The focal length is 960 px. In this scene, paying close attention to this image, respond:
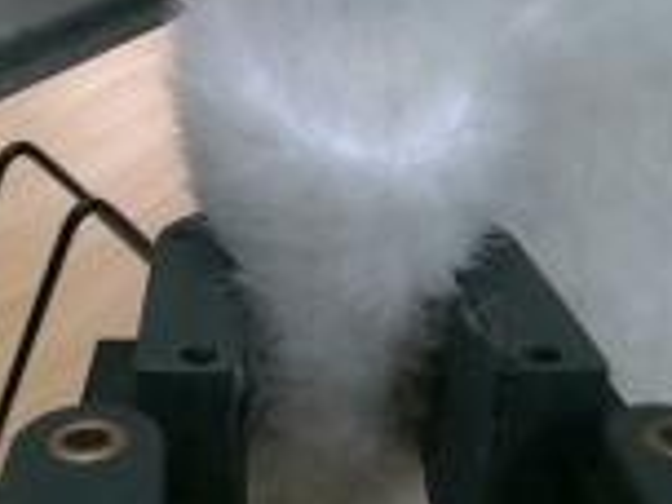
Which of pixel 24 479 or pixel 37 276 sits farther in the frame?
pixel 37 276

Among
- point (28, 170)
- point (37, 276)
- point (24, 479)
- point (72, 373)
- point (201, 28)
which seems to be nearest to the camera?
point (24, 479)

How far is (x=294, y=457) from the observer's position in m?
0.10

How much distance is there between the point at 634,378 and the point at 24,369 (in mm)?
299

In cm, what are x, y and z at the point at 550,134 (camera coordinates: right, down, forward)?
(2.3, -1.3, 10.6)

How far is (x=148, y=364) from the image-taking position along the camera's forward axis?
7.5cm

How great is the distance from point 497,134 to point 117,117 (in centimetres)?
42.5

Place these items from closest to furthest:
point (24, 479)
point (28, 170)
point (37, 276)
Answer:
point (24, 479), point (37, 276), point (28, 170)

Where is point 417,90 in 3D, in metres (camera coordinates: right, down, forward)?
(0.008, -0.016, 0.095)

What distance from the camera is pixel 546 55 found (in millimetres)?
102

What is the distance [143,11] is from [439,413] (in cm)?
164.9

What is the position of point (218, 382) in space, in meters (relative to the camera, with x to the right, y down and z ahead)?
(-0.009, 0.010, 0.075)

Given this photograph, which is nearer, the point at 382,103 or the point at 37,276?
the point at 382,103

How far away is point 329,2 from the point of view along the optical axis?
0.09 meters

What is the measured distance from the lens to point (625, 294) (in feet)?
0.41

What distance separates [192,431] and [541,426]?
2.7cm

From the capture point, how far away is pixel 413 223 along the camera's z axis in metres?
0.09

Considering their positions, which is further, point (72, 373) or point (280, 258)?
point (72, 373)

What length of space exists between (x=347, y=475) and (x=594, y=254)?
4.0cm

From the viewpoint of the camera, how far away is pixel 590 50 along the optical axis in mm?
104

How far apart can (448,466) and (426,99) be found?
0.04 meters

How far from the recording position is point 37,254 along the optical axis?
426mm

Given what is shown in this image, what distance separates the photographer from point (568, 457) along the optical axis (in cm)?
7.9
